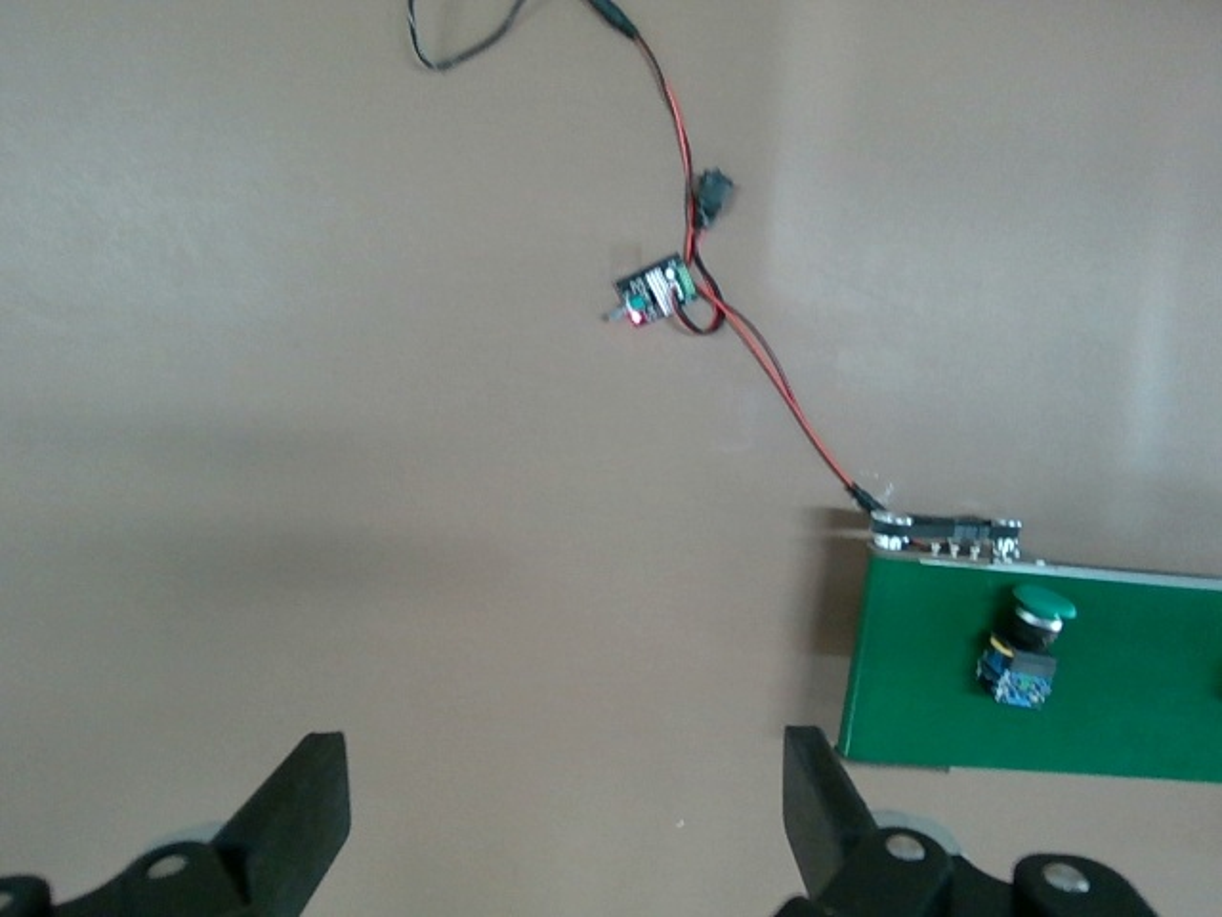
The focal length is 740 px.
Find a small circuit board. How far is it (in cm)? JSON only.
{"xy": [659, 287], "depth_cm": 51.6}
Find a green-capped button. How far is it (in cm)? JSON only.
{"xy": [1045, 602], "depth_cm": 50.1}
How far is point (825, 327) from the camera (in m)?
0.539
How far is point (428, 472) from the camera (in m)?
0.537
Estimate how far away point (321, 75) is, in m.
0.489
